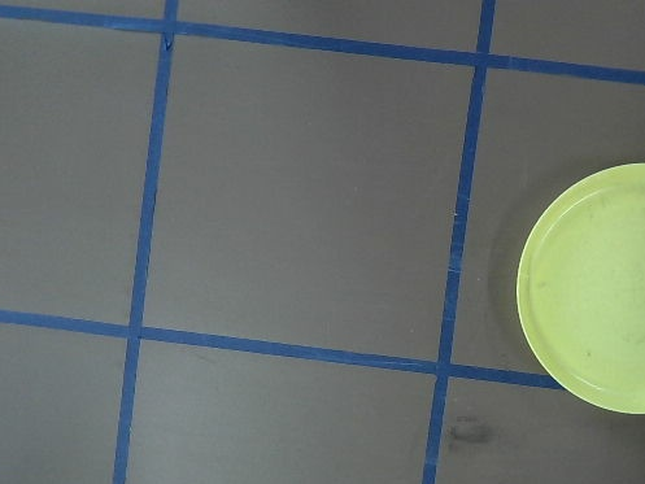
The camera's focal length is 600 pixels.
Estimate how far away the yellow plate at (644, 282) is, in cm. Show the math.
Actual size ~ 18.5 cm
Opposite edges: (643, 164), (643, 411)
Size in pixels = 411 - 164 = 247 px
Distance = focal length * actual size / size in pixels = 600 * 18.5 / 247 = 44.9 cm
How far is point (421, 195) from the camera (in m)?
0.46
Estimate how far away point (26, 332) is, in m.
0.47
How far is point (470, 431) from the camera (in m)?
0.47
